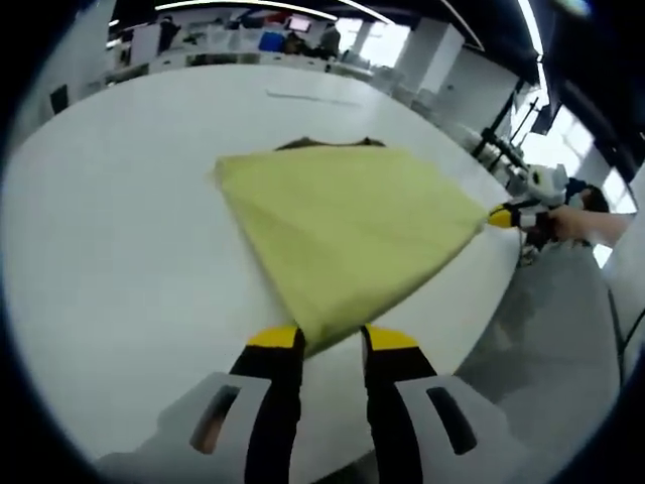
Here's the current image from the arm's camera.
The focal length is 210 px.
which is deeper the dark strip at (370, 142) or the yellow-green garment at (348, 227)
The dark strip

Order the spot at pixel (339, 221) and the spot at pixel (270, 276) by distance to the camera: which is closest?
The spot at pixel (270, 276)

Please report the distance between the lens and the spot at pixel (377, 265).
16 centimetres

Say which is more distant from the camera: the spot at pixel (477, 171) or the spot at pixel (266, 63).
The spot at pixel (266, 63)

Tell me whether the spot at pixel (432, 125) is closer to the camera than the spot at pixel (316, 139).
No

